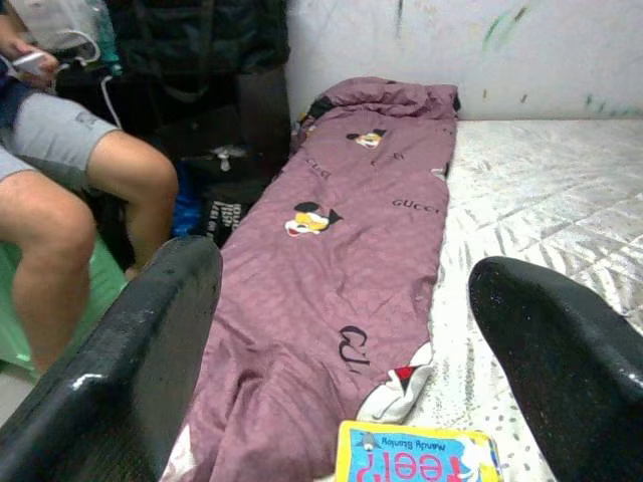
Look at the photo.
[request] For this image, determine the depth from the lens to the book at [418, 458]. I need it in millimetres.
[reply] 424
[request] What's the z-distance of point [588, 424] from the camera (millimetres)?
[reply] 63
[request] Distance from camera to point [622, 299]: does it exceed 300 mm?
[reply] Yes
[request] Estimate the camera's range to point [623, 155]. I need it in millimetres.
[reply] 1031
